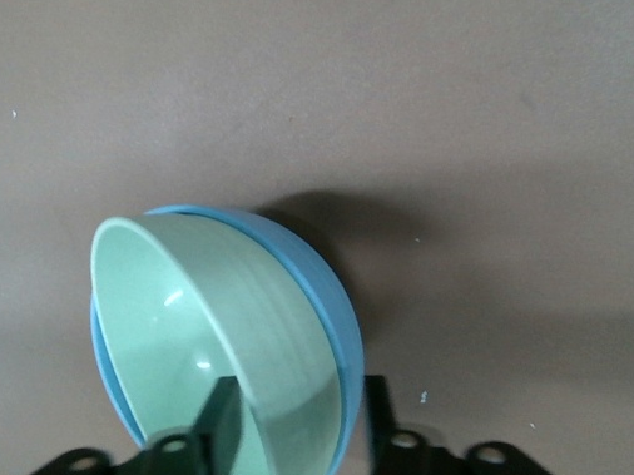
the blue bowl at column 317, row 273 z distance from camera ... 176 mm
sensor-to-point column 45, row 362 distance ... 354 mm
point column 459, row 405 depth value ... 217 mm
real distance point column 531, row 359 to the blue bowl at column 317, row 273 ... 98 mm
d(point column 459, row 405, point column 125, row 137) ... 218 mm
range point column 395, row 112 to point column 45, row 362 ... 309 mm
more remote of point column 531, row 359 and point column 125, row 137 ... point column 125, row 137
